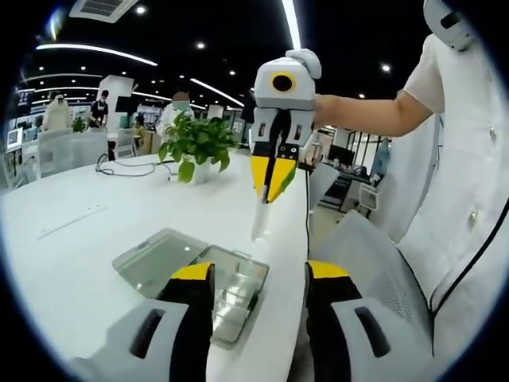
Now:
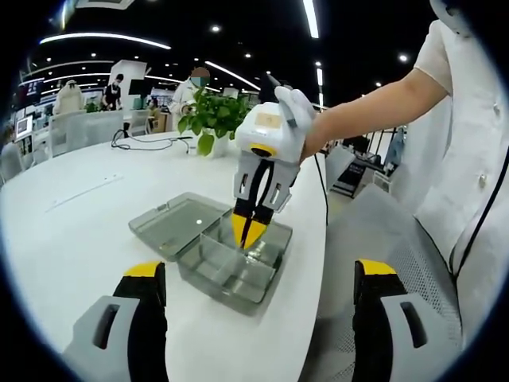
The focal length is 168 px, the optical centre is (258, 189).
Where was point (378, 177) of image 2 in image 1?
[364, 190]
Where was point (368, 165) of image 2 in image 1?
[354, 178]
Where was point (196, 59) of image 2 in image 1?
[181, 76]
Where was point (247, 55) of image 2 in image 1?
[231, 72]
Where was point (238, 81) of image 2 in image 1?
[223, 98]
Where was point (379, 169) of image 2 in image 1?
[365, 181]
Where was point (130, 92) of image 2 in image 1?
[117, 110]
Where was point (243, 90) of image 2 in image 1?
[228, 107]
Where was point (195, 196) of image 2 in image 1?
[174, 232]
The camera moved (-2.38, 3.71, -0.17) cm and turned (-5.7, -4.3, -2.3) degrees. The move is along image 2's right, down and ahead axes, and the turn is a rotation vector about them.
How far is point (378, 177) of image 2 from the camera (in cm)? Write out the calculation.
In image 1: (364, 190)
Lens distortion: too large to triangulate
Depth by eye ≈ 199.0 cm
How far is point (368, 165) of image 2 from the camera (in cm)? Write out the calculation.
In image 1: (354, 178)
Lens distortion: too large to triangulate
Depth by eye ≈ 243.2 cm
